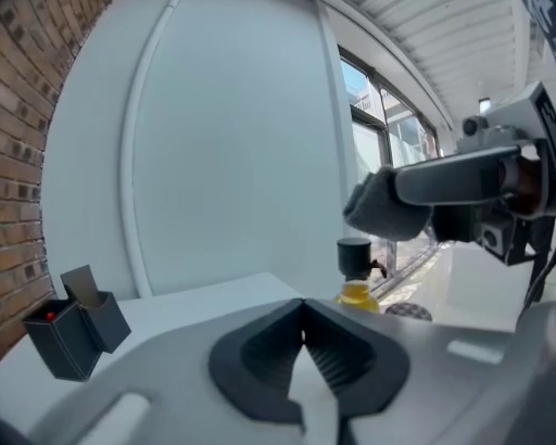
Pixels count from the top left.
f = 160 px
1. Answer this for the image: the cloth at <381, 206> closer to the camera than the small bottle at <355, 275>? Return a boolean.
True
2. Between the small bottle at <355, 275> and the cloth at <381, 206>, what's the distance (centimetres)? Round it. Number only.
7
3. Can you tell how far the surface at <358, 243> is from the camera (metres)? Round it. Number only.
0.13
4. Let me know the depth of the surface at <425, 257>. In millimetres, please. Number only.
1782
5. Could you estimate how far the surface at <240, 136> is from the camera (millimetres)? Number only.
540
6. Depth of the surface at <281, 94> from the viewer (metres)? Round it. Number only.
0.59
